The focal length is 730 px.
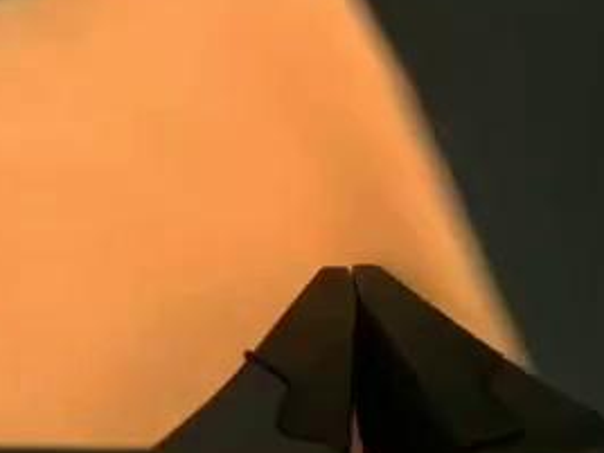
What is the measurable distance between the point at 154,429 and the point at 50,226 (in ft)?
0.148

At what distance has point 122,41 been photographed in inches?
6.05

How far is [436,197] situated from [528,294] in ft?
0.081

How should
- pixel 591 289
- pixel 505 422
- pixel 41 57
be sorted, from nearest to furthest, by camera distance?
pixel 505 422
pixel 591 289
pixel 41 57

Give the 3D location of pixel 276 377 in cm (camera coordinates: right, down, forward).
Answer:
(-0.3, 1.4, 7.0)

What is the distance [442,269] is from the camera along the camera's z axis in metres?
0.135

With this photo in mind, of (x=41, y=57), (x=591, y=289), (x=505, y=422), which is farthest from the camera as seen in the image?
(x=41, y=57)

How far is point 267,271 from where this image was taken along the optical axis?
0.136 metres

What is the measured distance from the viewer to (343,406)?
2.59 inches

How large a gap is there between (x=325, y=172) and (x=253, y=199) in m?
0.015

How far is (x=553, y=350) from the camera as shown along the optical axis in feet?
0.412

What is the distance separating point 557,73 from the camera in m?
0.151

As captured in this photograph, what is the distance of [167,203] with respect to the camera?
0.465ft

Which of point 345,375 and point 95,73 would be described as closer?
point 345,375

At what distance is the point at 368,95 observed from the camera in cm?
14.8

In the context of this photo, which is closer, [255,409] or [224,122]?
[255,409]

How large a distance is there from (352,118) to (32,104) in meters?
0.067

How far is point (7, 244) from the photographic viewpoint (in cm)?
14.3

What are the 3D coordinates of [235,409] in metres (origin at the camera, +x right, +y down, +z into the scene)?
(-0.006, 0.016, 0.064)

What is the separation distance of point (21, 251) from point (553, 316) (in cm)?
9.9

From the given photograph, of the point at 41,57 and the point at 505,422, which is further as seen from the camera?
the point at 41,57

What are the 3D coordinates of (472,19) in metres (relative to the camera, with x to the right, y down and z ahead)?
(0.038, -0.046, 0.161)

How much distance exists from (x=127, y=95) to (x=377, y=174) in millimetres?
54
